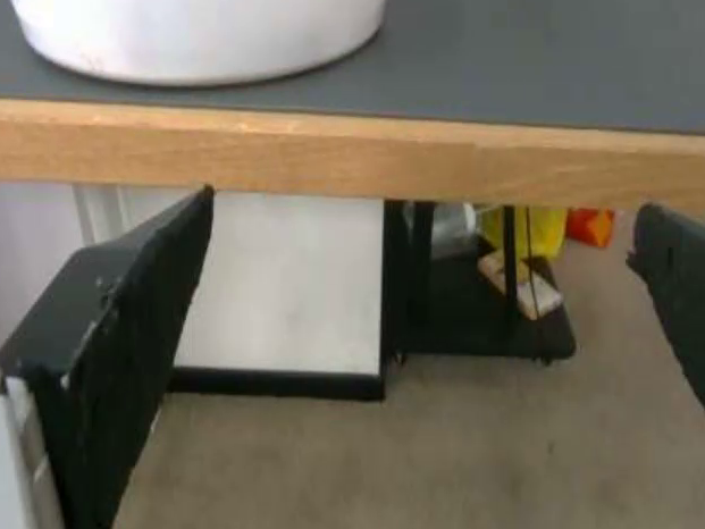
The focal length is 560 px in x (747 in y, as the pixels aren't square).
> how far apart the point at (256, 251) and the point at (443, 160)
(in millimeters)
894
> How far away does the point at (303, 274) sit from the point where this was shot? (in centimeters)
111.5
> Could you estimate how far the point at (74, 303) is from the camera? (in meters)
0.091
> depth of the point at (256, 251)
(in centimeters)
110.0
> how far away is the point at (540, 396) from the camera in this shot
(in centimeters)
121.9
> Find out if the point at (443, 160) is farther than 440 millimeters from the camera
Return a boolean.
False
